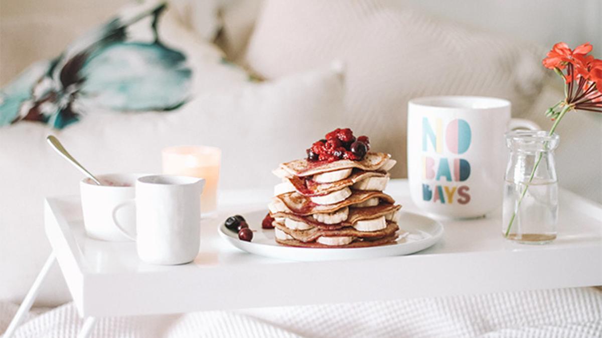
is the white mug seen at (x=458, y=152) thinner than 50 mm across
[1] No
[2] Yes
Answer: 1
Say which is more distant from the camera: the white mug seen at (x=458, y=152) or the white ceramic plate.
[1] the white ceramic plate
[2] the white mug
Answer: 2
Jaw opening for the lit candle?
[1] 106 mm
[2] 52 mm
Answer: 2
